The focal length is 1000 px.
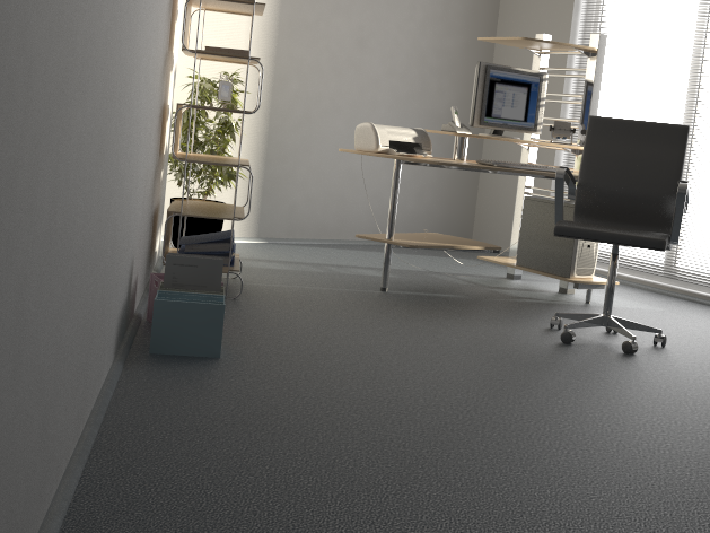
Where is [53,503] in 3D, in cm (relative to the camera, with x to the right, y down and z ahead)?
(-62, 49, 214)

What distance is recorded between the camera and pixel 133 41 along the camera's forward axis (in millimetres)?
2927

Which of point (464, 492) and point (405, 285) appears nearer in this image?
point (464, 492)

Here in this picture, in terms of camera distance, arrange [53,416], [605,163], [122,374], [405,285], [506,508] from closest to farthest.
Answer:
1. [53,416]
2. [506,508]
3. [122,374]
4. [605,163]
5. [405,285]

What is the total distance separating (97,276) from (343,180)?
4682mm

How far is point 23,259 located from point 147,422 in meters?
1.34

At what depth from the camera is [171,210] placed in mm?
4689

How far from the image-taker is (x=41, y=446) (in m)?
1.93

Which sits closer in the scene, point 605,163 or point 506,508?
point 506,508

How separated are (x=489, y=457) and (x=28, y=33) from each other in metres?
1.83

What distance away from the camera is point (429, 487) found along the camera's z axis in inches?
99.4

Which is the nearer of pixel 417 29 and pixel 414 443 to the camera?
pixel 414 443

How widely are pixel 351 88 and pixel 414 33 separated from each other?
69 cm

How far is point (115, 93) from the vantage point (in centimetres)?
259

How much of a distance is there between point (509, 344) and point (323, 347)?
35.1 inches

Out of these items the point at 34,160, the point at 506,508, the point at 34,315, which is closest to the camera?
the point at 34,160

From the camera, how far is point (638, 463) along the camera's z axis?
9.44 feet

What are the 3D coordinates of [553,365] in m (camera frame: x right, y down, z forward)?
(0.80, 0.40, 4.03)

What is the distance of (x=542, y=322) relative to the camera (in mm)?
4964

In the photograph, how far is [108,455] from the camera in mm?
2532

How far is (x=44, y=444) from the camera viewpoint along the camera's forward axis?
1.97 metres

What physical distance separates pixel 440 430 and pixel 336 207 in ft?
14.2

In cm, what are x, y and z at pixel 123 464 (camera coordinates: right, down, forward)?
(-56, 48, 248)
